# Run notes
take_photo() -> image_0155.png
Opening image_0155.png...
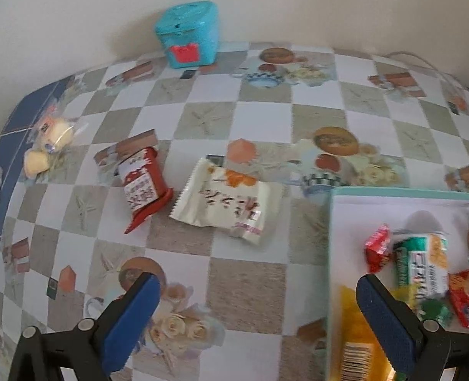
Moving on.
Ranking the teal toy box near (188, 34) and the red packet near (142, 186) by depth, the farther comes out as the teal toy box.
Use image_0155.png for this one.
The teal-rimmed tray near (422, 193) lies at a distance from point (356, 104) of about 141 millimetres.
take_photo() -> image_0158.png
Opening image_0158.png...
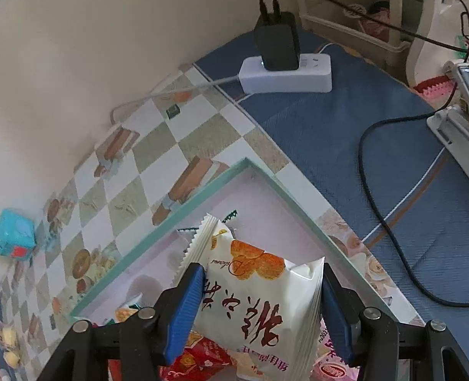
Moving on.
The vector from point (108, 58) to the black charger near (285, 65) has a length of 279 millimetres.
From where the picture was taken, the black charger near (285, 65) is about 244 millimetres away.
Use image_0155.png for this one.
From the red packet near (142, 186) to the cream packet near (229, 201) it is 84 millimetres.
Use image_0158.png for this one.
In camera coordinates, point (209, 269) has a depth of 123 millimetres.
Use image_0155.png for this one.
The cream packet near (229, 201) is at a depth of 201 millimetres.
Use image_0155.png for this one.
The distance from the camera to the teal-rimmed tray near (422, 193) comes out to 174 millimetres.
